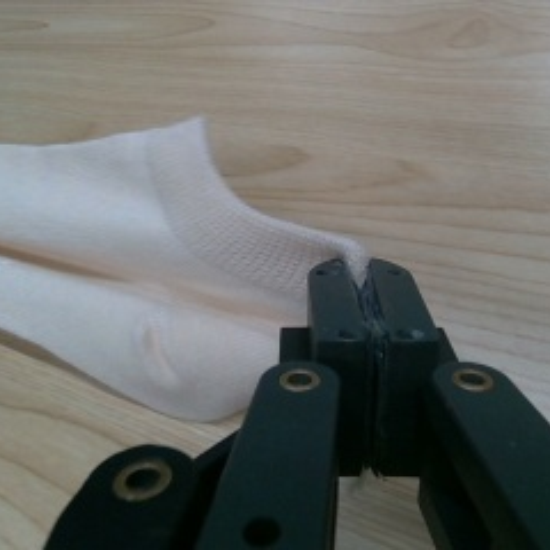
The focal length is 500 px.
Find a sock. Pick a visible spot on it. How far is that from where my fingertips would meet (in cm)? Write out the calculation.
Where the fingertips would meet: pixel (354, 303), depth ~ 11.2 cm
Sock: pixel (163, 317), depth ~ 11.8 cm
Forward = object depth - fingertip depth = 11.8 - 11.2 = 0.6 cm
Right of the fingertips ~ -4.5 cm
Down from the fingertips ~ 0.4 cm
Total distance = sqrt(forward**2 + right**2 + down**2) = sqrt(0.6**2 + (-4.5)**2 + 0.4**2) = 4.6 cm
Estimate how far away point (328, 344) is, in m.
0.077
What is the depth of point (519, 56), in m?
0.154
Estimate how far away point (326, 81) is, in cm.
17.1
